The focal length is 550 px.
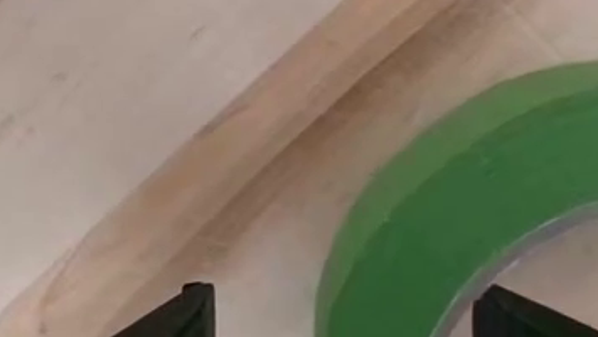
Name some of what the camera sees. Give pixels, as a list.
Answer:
- green tape roll [565,248]

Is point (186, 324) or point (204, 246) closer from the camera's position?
point (186, 324)

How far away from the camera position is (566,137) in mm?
83

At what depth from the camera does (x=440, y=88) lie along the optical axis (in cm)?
11.1

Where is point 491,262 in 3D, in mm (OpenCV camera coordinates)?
(31, 15, 87)

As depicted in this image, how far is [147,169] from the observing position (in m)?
0.116

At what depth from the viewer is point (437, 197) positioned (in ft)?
0.281

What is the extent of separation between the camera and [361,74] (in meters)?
0.110

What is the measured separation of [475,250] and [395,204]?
15mm

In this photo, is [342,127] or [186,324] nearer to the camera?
[186,324]

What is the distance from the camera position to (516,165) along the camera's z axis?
3.31 inches

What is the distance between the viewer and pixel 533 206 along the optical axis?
8.5 cm

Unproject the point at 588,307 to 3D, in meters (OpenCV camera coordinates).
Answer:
(0.066, 0.032, 0.121)

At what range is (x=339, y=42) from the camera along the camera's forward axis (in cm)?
10.9

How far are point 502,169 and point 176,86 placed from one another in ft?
0.212

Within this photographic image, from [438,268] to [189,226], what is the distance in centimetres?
5.6

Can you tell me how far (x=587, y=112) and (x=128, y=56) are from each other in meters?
0.083
